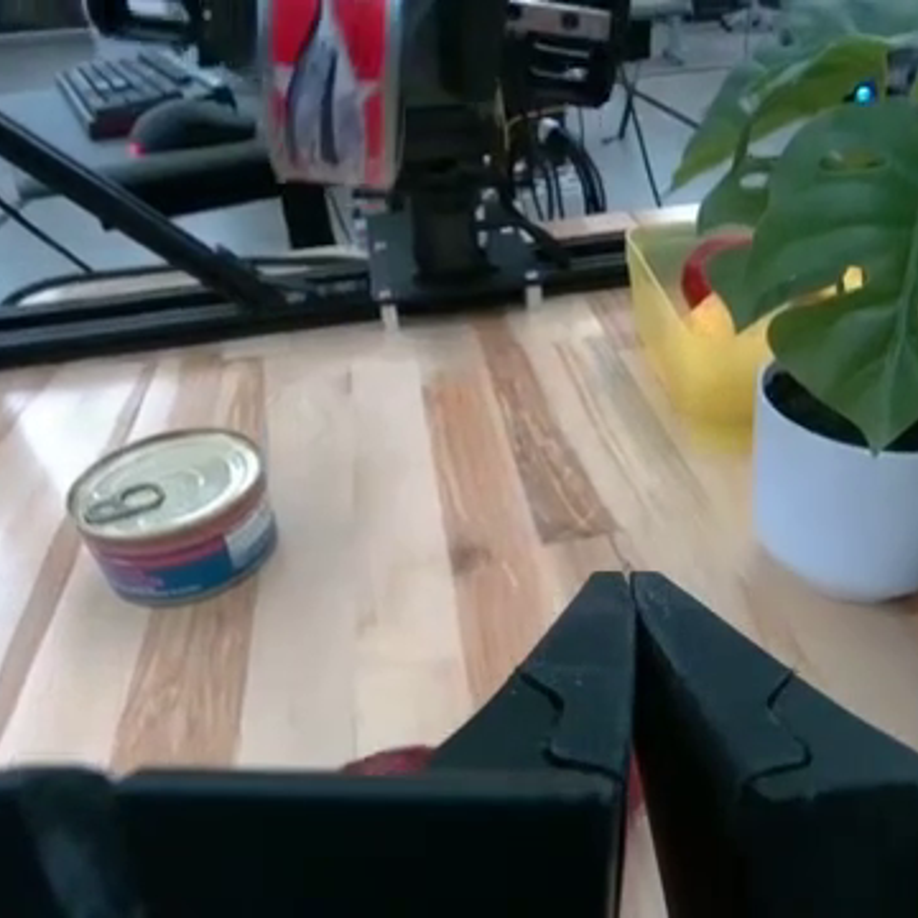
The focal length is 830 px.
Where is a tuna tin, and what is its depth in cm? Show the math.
Location: (167, 501)
Endpoints: (97, 557), (264, 474)
Size in pixels = √((264 − 97)² + (557 − 474)²) = 186 px
Physical size ≈ 7.7 cm
Depth = focal length × physical size / size in pixels = 830 × 7.7 / 186 = 34.4 cm
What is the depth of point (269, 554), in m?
0.393
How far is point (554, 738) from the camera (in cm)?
6.3
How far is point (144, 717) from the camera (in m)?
0.317
